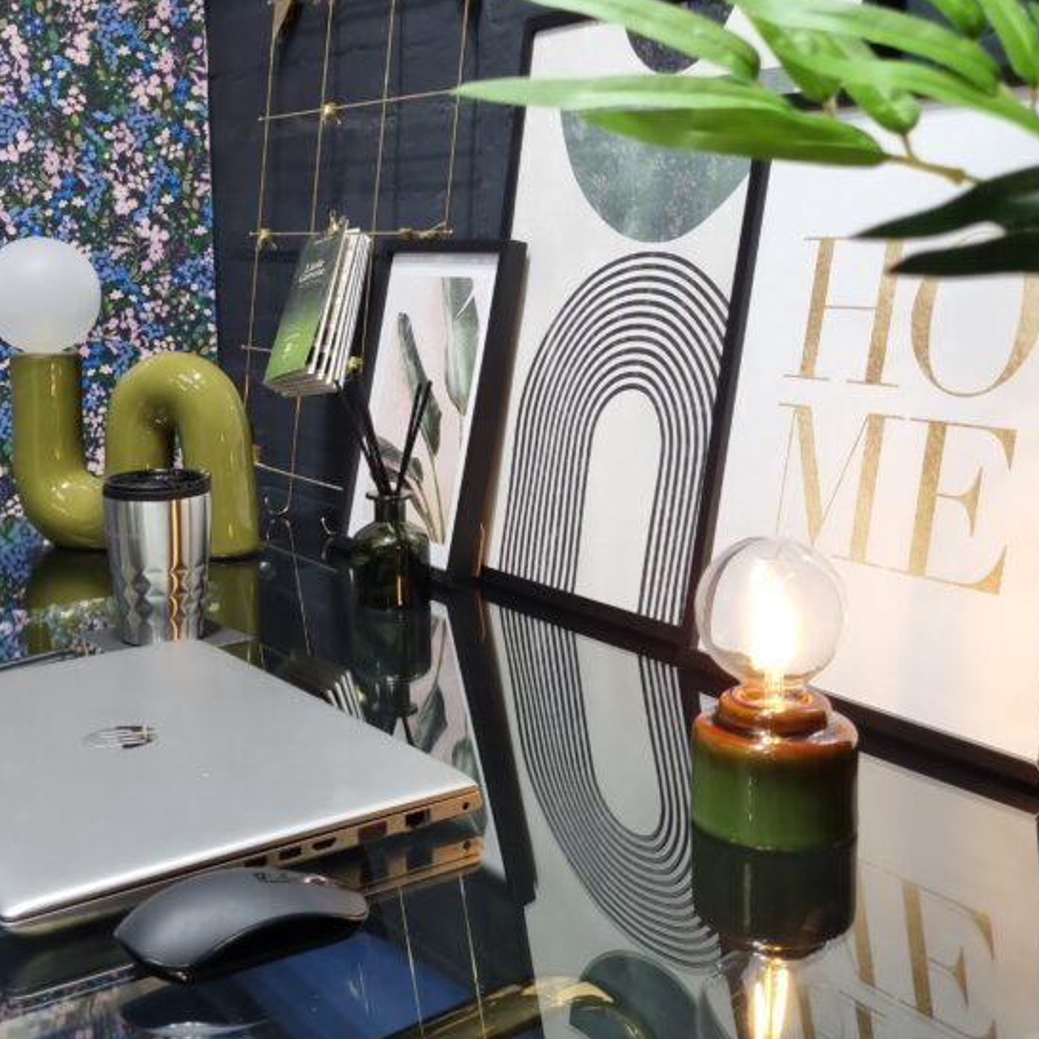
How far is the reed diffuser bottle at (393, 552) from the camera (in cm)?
134.5
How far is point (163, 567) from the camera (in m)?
1.26
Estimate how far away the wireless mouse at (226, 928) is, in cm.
67.1
